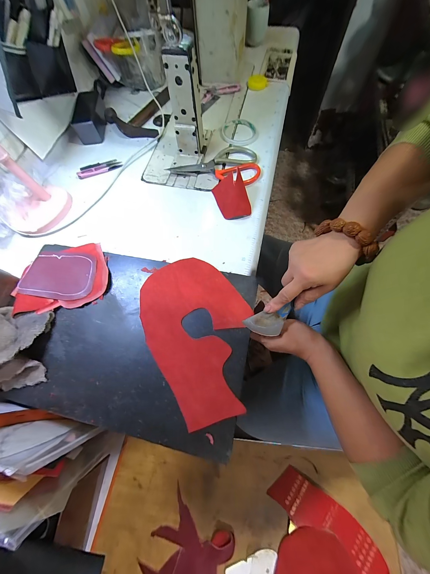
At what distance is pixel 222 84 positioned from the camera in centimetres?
57.9

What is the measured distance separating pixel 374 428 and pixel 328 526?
33.5 cm

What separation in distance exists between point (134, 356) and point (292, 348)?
23.5 centimetres

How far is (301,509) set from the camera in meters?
0.413

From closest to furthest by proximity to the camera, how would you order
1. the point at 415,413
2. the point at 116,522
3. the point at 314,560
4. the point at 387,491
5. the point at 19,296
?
the point at 415,413, the point at 387,491, the point at 19,296, the point at 314,560, the point at 116,522

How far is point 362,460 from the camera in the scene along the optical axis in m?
0.246

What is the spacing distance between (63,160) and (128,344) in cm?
49.9

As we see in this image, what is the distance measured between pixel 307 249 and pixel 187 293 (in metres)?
0.191

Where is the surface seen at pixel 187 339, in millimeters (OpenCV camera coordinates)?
(-42, 79, 315)

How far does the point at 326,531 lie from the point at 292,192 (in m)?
1.529

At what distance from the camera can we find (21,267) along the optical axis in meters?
0.414

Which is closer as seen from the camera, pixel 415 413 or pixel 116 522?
pixel 415 413

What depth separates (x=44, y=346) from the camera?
324mm

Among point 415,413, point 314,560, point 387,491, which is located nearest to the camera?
point 415,413

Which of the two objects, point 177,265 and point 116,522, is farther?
point 116,522

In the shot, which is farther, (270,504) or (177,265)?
(270,504)

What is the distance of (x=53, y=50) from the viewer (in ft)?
1.446

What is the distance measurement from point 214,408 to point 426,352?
0.232m

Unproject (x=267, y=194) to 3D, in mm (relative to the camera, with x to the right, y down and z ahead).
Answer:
(112, -197, 449)

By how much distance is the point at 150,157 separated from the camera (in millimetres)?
504

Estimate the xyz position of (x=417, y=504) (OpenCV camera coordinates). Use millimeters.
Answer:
(194, 208, 201)

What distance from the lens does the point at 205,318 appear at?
0.327 metres

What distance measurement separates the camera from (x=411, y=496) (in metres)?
0.207
